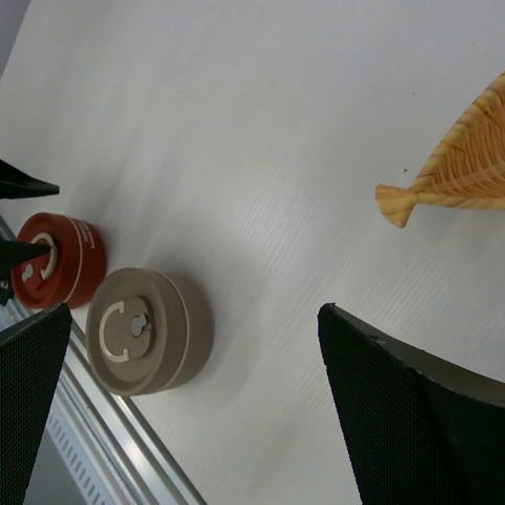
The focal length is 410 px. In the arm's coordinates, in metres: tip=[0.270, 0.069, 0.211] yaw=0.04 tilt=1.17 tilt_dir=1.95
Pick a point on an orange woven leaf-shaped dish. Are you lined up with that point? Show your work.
Orange woven leaf-shaped dish: pixel (482, 167)
Going straight down, the gripper lands at: (357, 323)
Gap right in the picture ≈ 0.089 m
Gap up in the picture ≈ 0.094 m
Picture right, in the arm's axes = (cos(yaw), sin(yaw)) = (cos(0.04), sin(0.04)) = (0.999, 0.040)
Picture up, in the arm's axes = (-sin(yaw), cos(yaw)) = (-0.040, 0.999)
Move = gap right · picture right + gap up · picture up = 0.089 · (0.999, 0.040) + 0.094 · (-0.040, 0.999) = (0.085, 0.097) m
Target = tip + move = (0.270, 0.069) + (0.085, 0.097) = (0.355, 0.166) m
Length of the move = √(0.085² + 0.097²) = 0.129 m
Lined up (within 0.02 m)? 0.129 ≥ 0.02, so no
